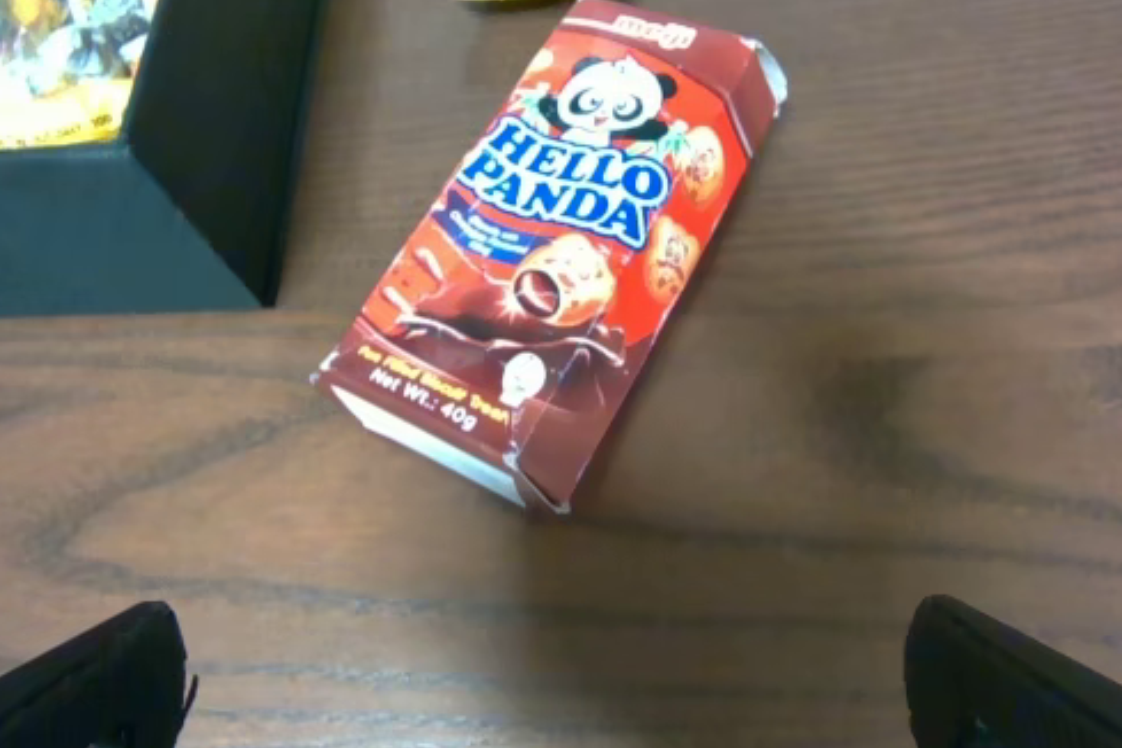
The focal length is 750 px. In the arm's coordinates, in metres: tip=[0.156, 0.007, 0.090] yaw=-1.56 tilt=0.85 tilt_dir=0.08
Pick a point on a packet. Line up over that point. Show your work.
Packet: at (21, 74)
Spot straight below the gripper: (568, 686)
Gap right in the picture ≈ -0.155 m
Gap up in the picture ≈ 0.164 m
Picture right, in the arm's axes = (cos(yaw), sin(yaw)) = (cos(-1.56), sin(-1.56)) = (0.011, -1.000)
Picture up, in the arm's axes = (-sin(yaw), cos(yaw)) = (1.000, 0.011)
Move = gap right * picture right + gap up * picture up = -0.155 * (0.011, -1.000) + 0.164 * (1.000, 0.011) = (0.162, 0.157) m
Goal = tip + move = (0.156, 0.007) + (0.162, 0.157) = (0.318, 0.164) m
Length of the move = sqrt(0.162^2 + 0.157^2) = 0.226 m
Lined up before moving (within 0.02 m)? 0.226 >= 0.02, so no
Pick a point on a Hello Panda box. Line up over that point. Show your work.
Hello Panda box: at (485, 361)
Spot straight below the gripper: (568, 686)
Gap right in the picture ≈ -0.017 m
Gap up in the picture ≈ 0.071 m
Picture right, in the arm's axes = (cos(yaw), sin(yaw)) = (cos(-1.56), sin(-1.56)) = (0.011, -1.000)
Picture up, in the arm's axes = (-sin(yaw), cos(yaw)) = (1.000, 0.011)
Move = gap right * picture right + gap up * picture up = -0.017 * (0.011, -1.000) + 0.071 * (1.000, 0.011) = (0.071, 0.018) m
Goal = tip + move = (0.156, 0.007) + (0.071, 0.018) = (0.227, 0.025) m
Length of the move = sqrt(0.071^2 + 0.018^2) = 0.073 m
Lined up before moving (within 0.02 m)? 0.073 >= 0.02, so no
